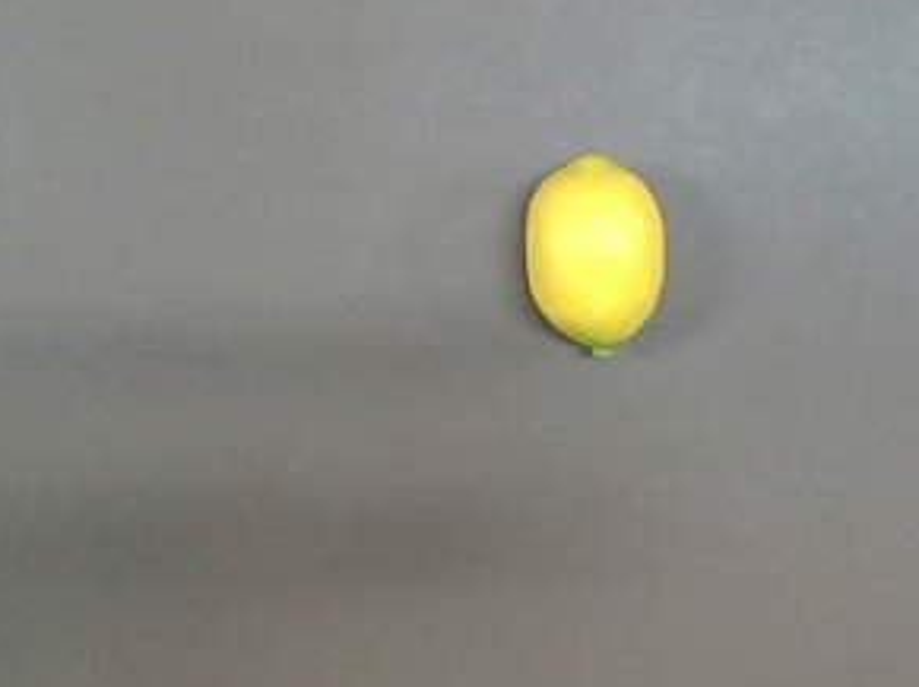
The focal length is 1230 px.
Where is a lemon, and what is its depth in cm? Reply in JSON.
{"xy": [597, 220], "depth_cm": 53.8}
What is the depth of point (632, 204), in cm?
54.2
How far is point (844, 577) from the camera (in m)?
0.618
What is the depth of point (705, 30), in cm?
57.6
